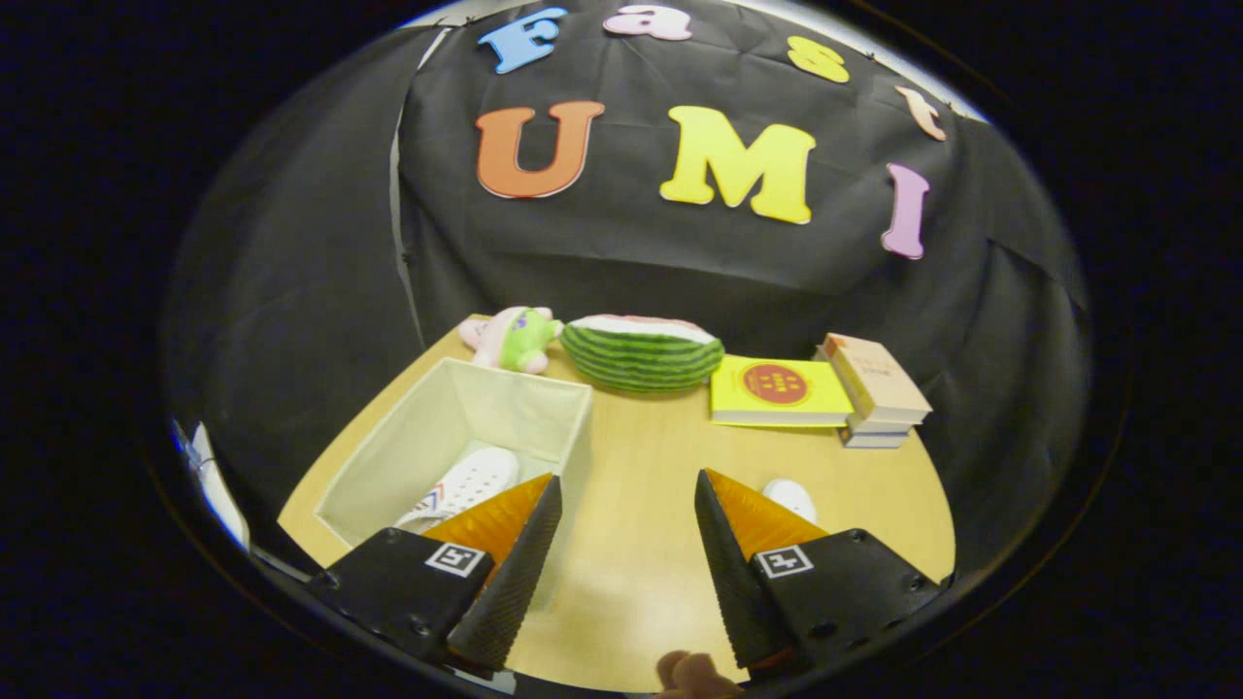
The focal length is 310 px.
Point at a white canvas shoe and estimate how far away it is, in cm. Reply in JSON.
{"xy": [788, 493], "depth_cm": 35.0}
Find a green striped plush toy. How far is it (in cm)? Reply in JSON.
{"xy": [645, 355], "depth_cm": 49.8}
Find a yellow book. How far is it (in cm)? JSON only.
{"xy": [770, 391], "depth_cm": 53.5}
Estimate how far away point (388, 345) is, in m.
0.740
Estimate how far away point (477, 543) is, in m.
0.077
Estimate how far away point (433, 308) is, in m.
0.829
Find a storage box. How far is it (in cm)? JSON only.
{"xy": [472, 409], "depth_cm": 36.6}
